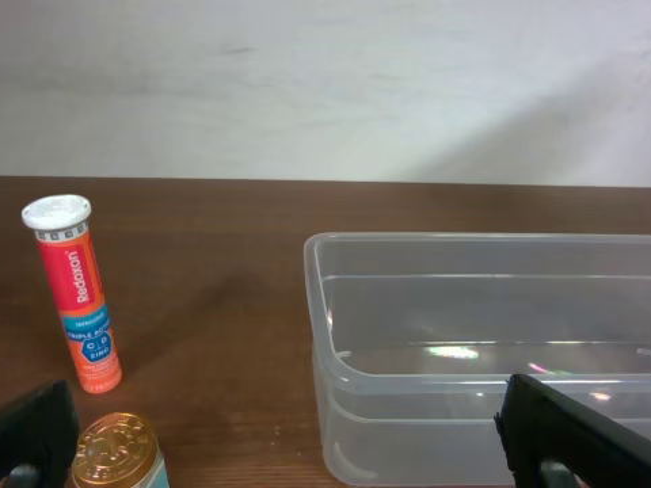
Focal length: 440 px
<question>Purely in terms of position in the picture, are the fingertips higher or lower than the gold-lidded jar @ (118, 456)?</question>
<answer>Higher.</answer>
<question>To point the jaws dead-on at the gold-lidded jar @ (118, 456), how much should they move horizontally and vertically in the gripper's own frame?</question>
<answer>8.2 cm to the left, then 10.9 cm down.</answer>
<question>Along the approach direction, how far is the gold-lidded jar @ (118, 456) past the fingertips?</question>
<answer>7.1 cm.</answer>
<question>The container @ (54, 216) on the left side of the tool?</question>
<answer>Yes.</answer>
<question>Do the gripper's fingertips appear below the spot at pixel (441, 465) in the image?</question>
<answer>No.</answer>
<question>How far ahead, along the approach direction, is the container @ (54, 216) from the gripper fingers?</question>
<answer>14.7 cm.</answer>
